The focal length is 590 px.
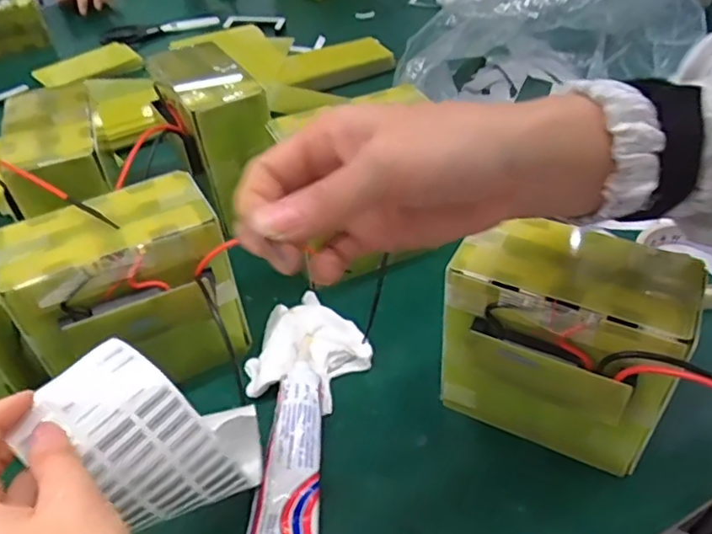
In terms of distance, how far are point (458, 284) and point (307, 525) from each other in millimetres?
184

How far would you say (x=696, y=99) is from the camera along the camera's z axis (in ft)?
0.817

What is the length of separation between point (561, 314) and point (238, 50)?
28.60 inches

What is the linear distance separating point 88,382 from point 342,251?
147mm

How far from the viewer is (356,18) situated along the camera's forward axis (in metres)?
1.004

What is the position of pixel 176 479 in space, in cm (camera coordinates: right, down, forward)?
(-9.3, 11.0, 30.8)

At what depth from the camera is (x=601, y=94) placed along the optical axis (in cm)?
23.6

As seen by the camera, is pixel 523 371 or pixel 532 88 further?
pixel 532 88

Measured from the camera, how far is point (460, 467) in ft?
1.349

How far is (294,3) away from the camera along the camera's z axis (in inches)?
41.43

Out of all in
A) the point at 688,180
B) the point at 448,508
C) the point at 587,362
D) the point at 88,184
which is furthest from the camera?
the point at 88,184

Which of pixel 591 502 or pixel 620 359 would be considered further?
pixel 591 502

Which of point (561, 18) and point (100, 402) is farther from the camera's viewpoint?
point (561, 18)

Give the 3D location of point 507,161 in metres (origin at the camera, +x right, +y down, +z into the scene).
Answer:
(0.057, -0.040, 0.220)

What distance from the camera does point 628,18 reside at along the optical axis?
2.155 ft

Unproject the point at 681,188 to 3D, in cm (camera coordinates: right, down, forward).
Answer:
(14.4, -3.5, 25.6)

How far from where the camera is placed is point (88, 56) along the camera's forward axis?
877 millimetres

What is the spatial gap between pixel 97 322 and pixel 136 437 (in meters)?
0.127

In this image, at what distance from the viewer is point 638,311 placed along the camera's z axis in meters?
0.322

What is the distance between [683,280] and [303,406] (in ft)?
0.865

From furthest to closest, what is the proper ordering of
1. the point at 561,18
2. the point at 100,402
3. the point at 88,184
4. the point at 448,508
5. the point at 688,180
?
the point at 561,18 > the point at 88,184 > the point at 448,508 > the point at 100,402 > the point at 688,180

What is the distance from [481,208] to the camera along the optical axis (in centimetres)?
23.5

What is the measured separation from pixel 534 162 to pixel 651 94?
6.9cm
